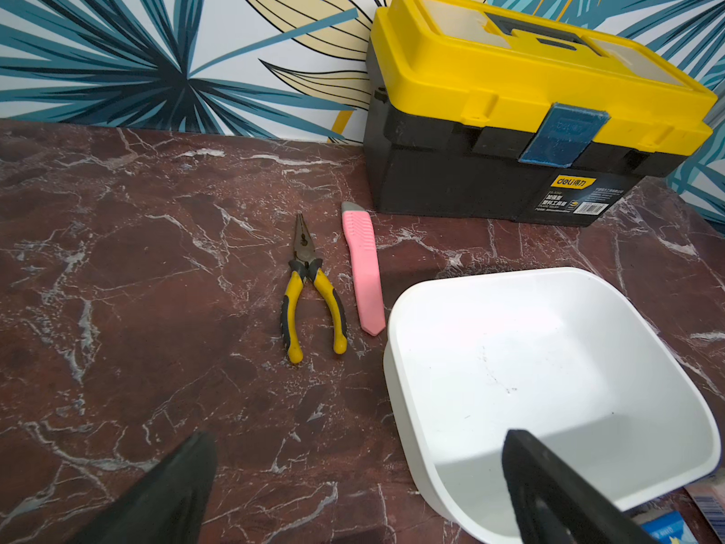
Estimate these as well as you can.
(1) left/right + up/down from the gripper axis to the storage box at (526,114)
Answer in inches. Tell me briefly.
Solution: Shift 6.1 inches right and 3.2 inches up.
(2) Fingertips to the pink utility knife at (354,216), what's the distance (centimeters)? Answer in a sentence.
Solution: The distance from the fingertips to the pink utility knife at (354,216) is 28.0 centimeters.
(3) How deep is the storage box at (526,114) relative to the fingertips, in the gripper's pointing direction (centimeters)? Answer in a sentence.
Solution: Ignoring sideways offset, the storage box at (526,114) is ahead of the fingertips along the tool axis by 24.8 centimeters.
